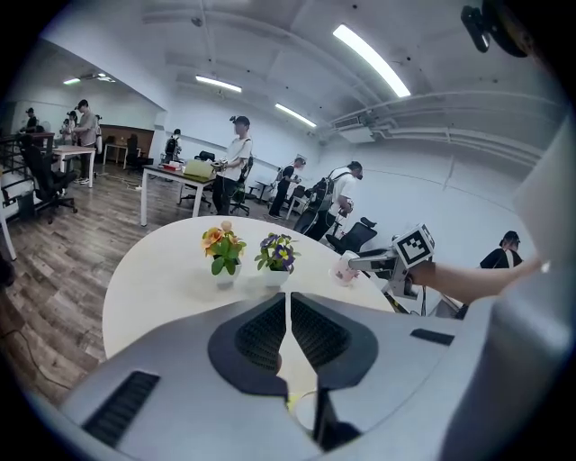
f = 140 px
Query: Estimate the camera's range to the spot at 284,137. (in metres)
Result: 4.322
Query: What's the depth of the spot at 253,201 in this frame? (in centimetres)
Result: 462.1
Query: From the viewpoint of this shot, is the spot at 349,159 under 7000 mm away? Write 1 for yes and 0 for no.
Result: 1
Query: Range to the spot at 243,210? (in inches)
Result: 132.3
